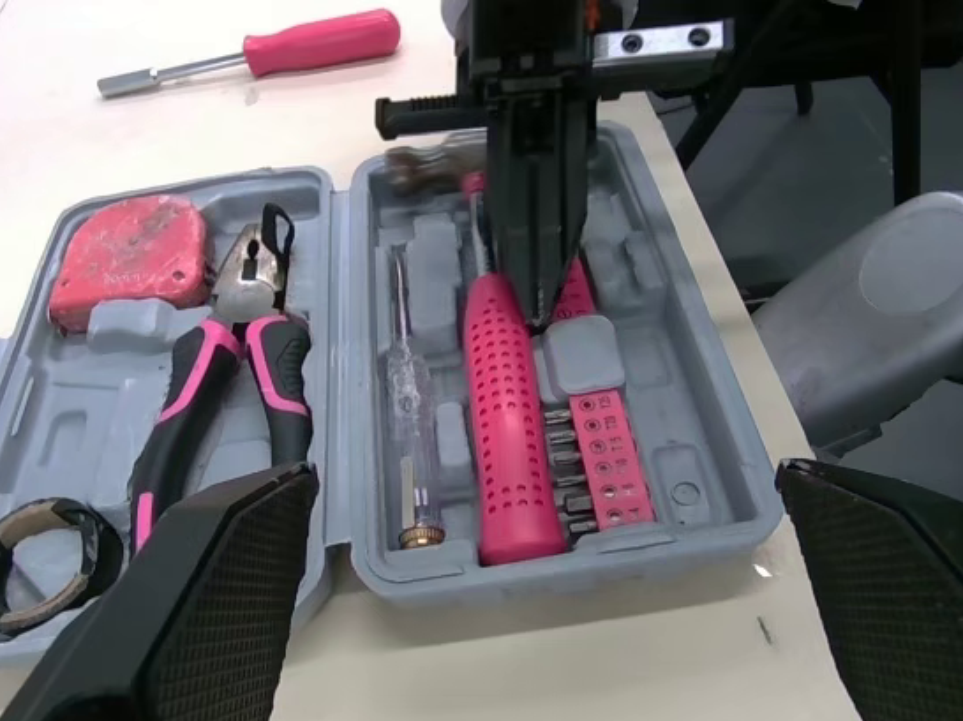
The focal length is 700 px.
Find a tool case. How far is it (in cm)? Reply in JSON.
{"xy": [60, 409], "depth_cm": 25.0}
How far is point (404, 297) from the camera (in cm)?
25.4
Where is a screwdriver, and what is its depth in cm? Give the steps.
Position in the image: (330, 43)
Edge pixels: (97, 86), (399, 29)
Apparent size = sqrt((399 - 97)^2 + (86 - 29)^2) = 307 px
True size: about 17.9 cm
Distance from the camera = focal length * true size / apparent size = 700 * 17.9 / 307 = 40.8 cm
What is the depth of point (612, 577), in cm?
19.0
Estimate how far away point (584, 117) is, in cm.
21.6
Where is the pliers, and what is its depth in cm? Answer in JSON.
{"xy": [247, 318], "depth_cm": 25.1}
